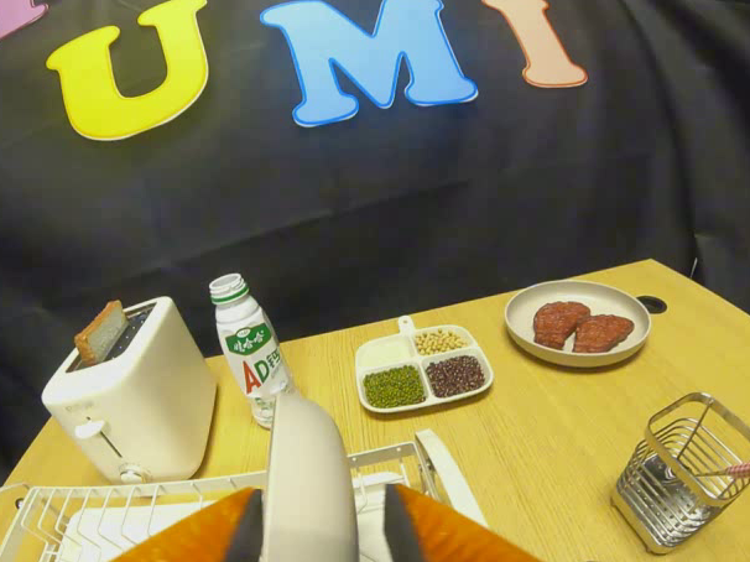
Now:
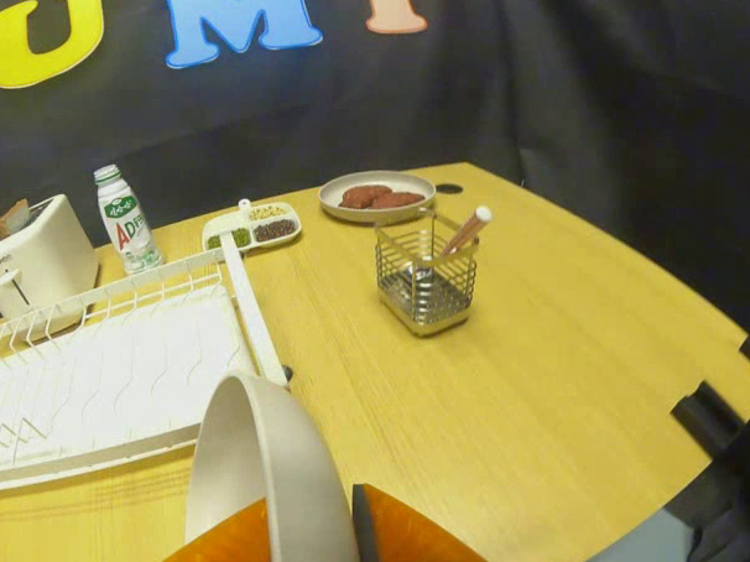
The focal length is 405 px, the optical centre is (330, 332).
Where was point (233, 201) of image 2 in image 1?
[388, 309]
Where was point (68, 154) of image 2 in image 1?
[177, 231]
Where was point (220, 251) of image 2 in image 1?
[405, 446]
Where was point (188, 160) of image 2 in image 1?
[329, 248]
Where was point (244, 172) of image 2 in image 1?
[397, 264]
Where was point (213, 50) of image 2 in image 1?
[350, 103]
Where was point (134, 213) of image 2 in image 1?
[267, 349]
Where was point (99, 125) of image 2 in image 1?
[214, 196]
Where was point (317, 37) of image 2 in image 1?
[471, 91]
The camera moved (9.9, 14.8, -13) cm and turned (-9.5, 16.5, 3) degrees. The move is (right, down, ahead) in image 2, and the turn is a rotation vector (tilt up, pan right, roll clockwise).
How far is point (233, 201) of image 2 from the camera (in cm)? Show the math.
In image 1: (388, 309)
Lens distortion: too large to triangulate
Estimated depth ≈ 86.1 cm
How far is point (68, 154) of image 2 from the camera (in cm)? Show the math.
In image 1: (177, 231)
Lens distortion: too large to triangulate
Estimated depth ≈ 63.5 cm
